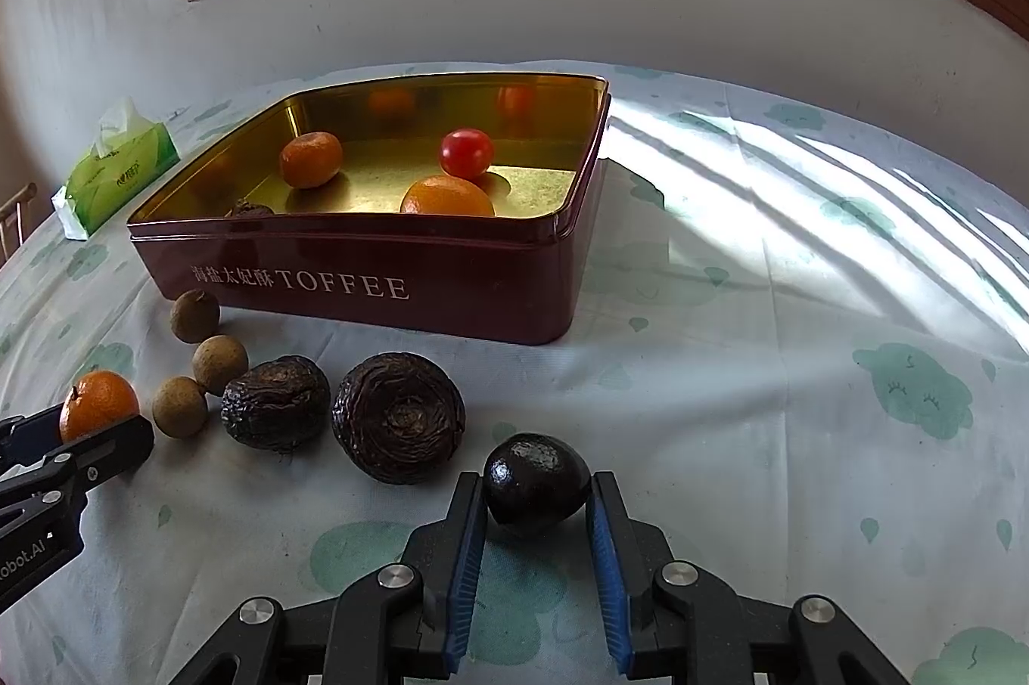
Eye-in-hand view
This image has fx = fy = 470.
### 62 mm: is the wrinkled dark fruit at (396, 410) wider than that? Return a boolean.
False

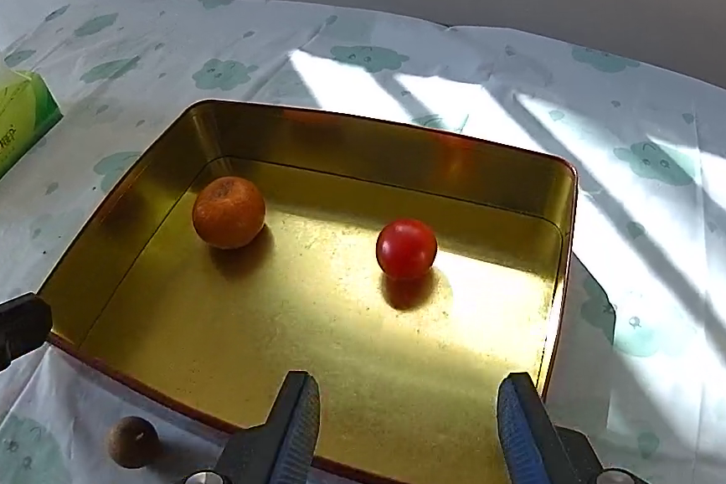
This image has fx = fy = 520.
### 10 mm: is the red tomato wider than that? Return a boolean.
True

